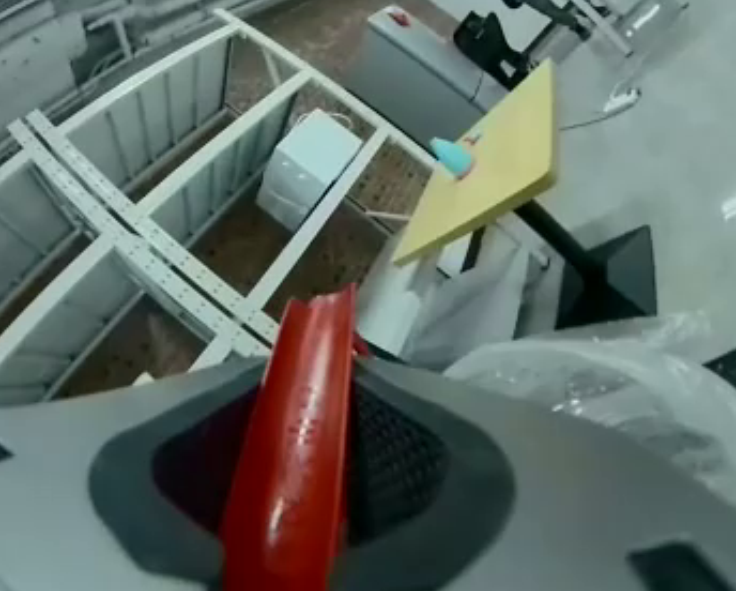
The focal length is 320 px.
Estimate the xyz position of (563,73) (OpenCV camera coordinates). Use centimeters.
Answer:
(192.2, -186.8, 234.1)

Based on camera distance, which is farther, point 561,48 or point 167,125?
point 561,48

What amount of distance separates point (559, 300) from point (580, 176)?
82.2cm

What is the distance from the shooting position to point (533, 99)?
78.5cm

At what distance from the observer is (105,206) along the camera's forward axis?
0.726 meters

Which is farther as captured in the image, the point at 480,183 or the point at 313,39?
the point at 313,39

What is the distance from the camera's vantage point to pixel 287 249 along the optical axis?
3.124ft

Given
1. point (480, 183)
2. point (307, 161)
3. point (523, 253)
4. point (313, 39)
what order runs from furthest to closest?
1. point (313, 39)
2. point (523, 253)
3. point (307, 161)
4. point (480, 183)

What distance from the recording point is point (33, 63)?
726 mm

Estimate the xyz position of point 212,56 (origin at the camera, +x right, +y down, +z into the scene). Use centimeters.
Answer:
(-70.0, -107.3, 108.2)

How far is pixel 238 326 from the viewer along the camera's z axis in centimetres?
83.0

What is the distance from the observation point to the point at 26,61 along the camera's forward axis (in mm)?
687

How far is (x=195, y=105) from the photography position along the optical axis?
4.209 feet

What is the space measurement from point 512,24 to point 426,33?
2.776 m

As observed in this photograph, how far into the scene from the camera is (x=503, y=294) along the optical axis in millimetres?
1414

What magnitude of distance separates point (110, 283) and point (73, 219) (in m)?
0.484

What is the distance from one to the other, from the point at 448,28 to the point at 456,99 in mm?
2541

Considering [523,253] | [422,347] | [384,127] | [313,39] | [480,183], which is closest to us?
[480,183]

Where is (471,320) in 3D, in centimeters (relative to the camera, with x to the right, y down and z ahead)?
(46.9, 12.1, 150.7)

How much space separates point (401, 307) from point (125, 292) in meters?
1.064

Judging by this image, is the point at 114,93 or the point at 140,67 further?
the point at 140,67

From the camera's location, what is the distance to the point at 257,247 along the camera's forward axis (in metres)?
1.566

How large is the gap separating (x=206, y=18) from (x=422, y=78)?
5.195 feet
